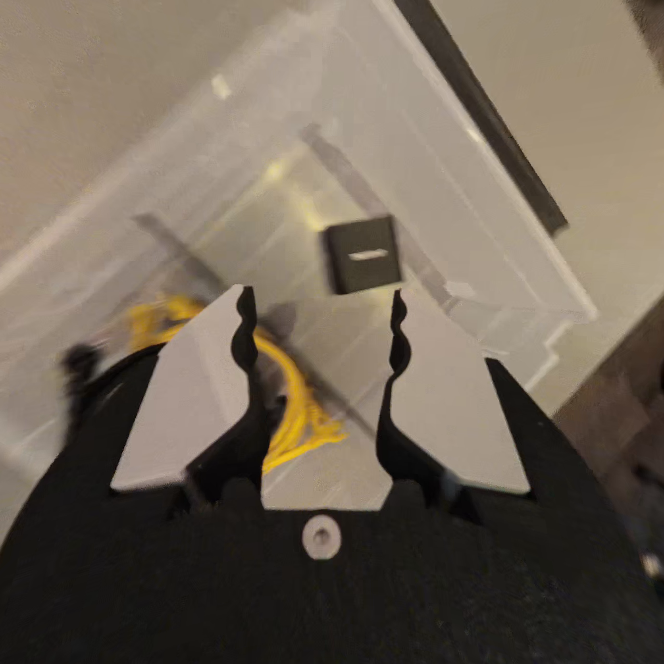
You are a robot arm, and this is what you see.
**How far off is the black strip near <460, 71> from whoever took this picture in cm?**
24.6cm

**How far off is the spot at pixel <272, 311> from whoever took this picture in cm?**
24.4cm

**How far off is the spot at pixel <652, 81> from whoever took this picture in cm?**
28.9cm

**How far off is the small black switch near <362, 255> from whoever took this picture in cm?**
23.1cm

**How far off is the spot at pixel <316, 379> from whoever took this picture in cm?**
26.1cm

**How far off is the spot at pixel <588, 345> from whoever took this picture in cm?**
32.2cm

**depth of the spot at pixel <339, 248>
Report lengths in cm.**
22.7cm

